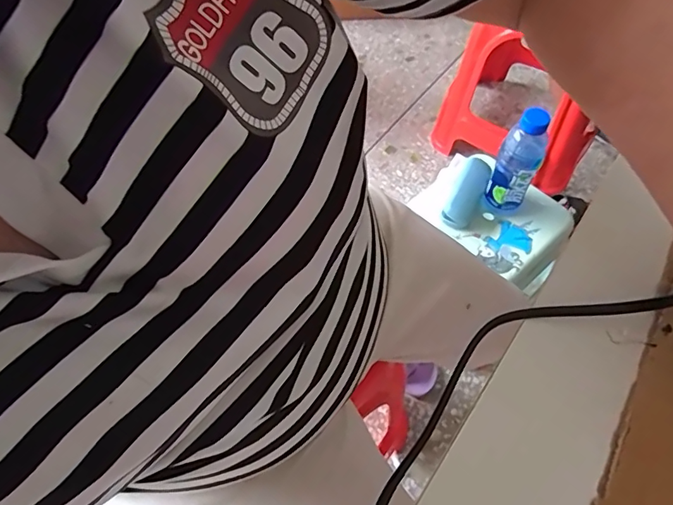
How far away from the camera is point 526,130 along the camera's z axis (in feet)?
2.433

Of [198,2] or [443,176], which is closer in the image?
[198,2]

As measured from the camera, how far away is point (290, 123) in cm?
17.8

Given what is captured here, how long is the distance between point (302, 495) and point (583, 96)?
32.0cm

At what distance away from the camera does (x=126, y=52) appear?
14.4 centimetres

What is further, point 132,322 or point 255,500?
point 255,500

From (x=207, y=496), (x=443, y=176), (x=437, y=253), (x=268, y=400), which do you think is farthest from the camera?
(x=443, y=176)

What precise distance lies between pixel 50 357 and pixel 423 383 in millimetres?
885

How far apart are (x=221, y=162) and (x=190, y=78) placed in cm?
3.0

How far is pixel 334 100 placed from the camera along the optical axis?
18.9 centimetres

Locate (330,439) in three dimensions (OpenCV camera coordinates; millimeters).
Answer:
(-5, 152, 394)

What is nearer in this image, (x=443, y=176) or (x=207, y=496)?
(x=207, y=496)

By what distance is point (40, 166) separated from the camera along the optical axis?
159 mm

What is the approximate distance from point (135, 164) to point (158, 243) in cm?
3.0

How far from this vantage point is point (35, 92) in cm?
14.6

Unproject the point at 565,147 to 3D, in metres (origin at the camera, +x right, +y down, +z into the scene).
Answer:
(0.573, -0.262, 1.214)

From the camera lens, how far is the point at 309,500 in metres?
0.360

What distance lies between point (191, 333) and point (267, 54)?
0.107 metres

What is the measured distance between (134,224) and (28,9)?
0.072 metres

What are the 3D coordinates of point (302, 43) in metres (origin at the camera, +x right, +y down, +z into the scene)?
(-0.012, -0.074, 0.174)

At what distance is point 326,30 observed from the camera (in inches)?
6.97

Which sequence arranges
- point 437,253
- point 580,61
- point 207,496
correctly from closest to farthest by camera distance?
point 580,61, point 207,496, point 437,253

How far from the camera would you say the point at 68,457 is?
0.545 feet
